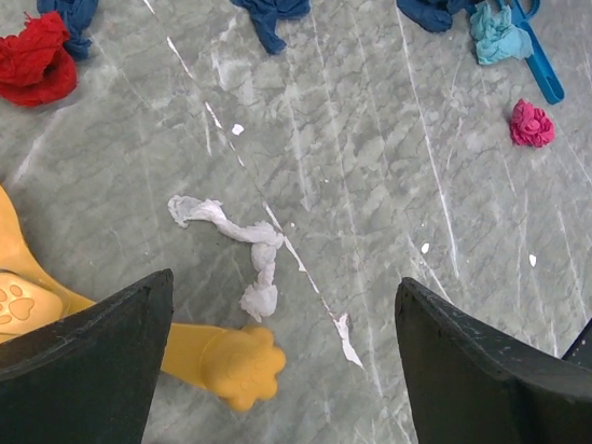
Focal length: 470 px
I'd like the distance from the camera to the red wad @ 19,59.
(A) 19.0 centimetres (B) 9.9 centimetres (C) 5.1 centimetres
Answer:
A
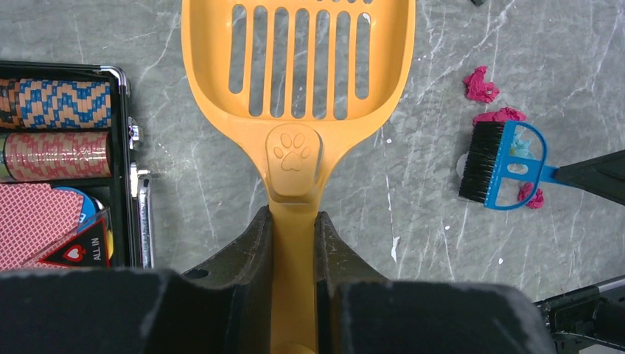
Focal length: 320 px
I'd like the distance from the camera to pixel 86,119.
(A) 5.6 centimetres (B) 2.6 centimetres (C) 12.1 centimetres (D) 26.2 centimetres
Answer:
D
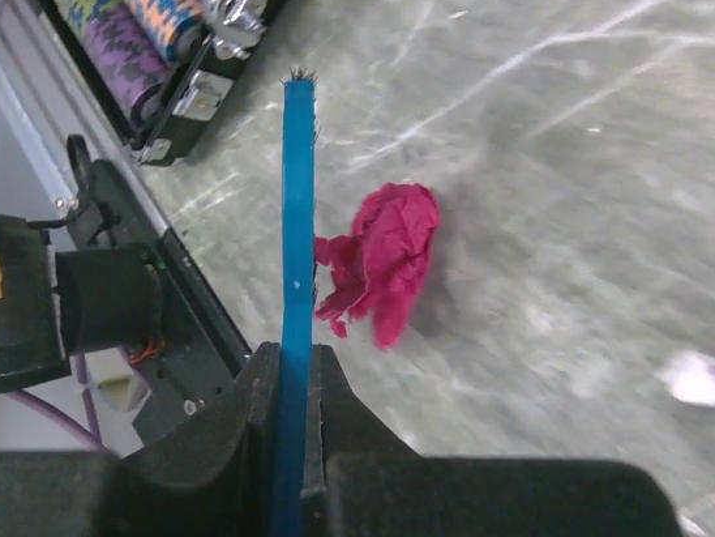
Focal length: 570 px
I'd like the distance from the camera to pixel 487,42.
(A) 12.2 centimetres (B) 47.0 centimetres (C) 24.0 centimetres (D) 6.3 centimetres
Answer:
C
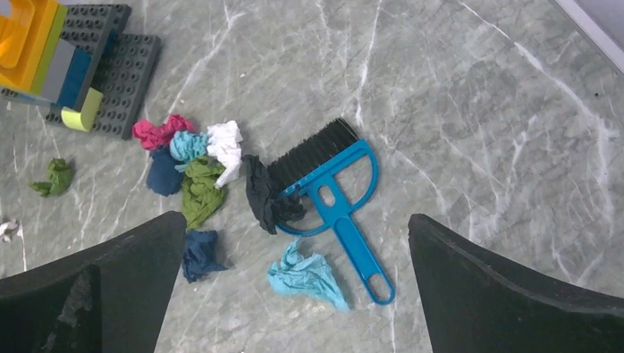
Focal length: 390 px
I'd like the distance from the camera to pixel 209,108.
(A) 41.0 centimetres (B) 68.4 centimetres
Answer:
A
